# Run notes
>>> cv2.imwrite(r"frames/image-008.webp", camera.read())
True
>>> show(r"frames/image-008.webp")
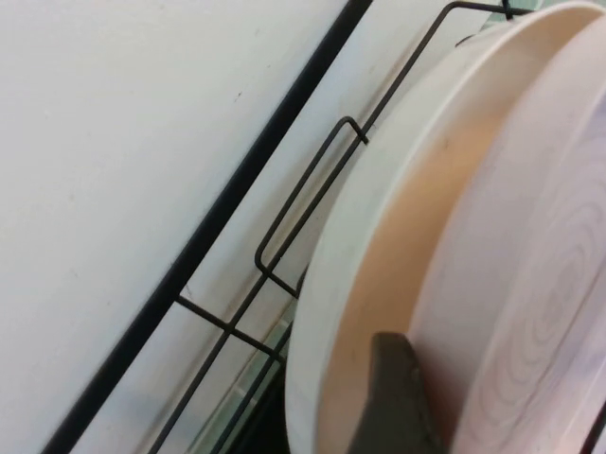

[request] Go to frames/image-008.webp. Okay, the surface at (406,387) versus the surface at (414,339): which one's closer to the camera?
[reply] The surface at (406,387).
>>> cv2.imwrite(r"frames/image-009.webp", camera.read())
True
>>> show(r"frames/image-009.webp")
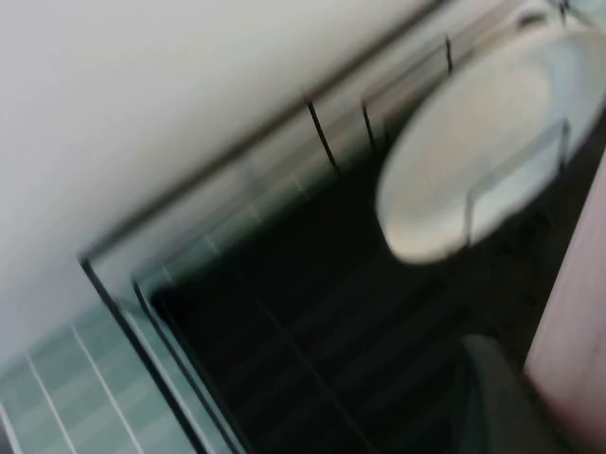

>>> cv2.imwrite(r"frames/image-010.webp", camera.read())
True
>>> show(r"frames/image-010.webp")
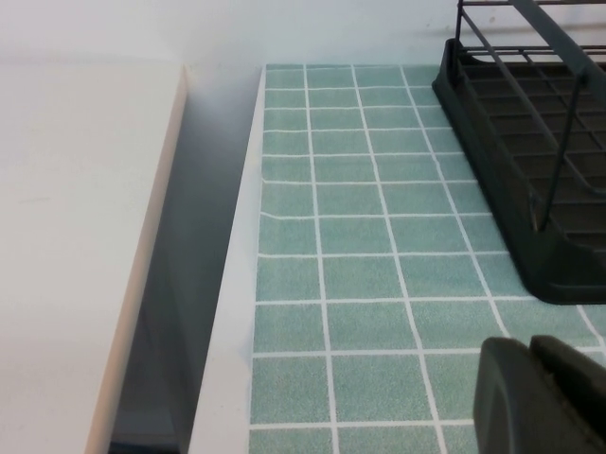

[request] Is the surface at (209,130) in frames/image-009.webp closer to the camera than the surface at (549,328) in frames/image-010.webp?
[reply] No.
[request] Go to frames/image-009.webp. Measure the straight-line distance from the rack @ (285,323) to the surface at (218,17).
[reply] 24 cm.
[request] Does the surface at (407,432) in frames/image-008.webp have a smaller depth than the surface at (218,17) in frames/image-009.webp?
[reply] Yes.
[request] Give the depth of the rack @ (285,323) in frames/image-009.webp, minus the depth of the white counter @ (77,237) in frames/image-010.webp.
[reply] 11 cm.
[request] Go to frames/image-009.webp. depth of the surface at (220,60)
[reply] 35 cm.
